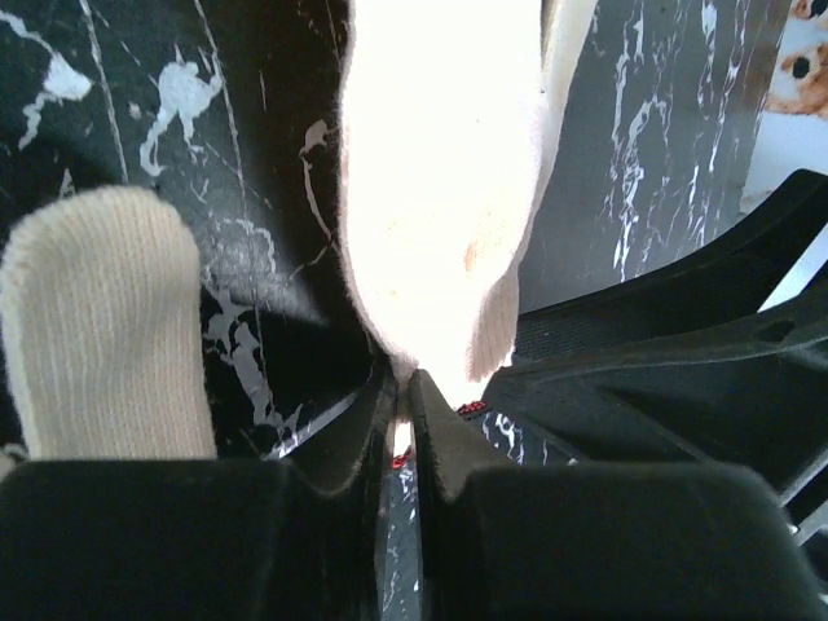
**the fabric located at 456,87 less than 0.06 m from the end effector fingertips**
No.

